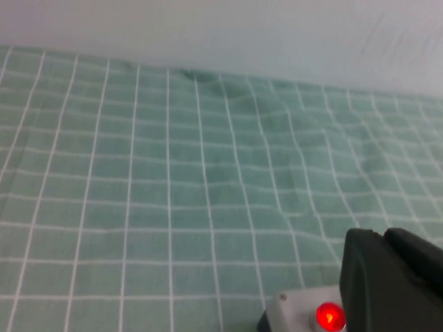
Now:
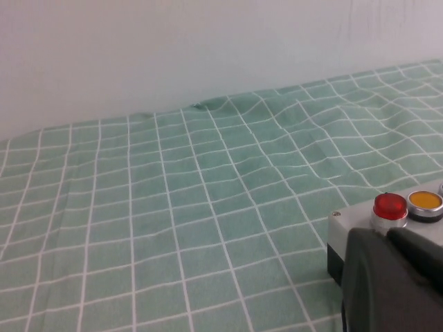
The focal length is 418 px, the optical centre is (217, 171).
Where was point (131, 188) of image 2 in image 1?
[92, 162]
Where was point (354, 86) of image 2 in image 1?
[347, 105]
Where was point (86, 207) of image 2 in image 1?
[40, 173]
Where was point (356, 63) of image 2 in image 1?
[356, 78]
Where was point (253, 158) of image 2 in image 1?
[225, 166]
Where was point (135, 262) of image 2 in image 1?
[78, 261]
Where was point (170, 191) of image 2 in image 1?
[132, 180]
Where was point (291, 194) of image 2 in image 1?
[249, 226]
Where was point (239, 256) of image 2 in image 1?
[182, 284]
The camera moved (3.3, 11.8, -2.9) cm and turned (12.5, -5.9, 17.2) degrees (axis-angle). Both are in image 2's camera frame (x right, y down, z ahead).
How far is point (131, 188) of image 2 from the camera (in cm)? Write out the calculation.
Match in image 1: (92, 162)
Lens distortion: small
Without the rotation = (92, 162) rotated by (-12.5, 5.9, -17.2) degrees = (151, 284)
Disparity in y = 284 - 188 = 96 px
Pixels from centre = 284 - 171 = 113 px
Depth = (focal length * move down - pixels from centre * move ahead) / disparity = (418 * 11.8 - 113 * (-2.9)) / 96 = (4932.4 - (-327.7)) / 96 = 5260.1 / 96 = 54.8 cm
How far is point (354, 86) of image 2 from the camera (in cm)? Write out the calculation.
Match in image 1: (347, 105)
Lens distortion: small
Without the rotation = (347, 105) rotated by (-12.5, 5.9, -17.2) degrees = (380, 152)
Disparity in y = 152 - 86 = 66 px
Pixels from centre = 152 - 171 = -19 px
Depth = (focal length * move down - pixels from centre * move ahead) / disparity = (418 * 11.8 - (-19) * (-2.9)) / 66 = (4932.4 - 55.1) / 66 = 4877.3 / 66 = 73.9 cm
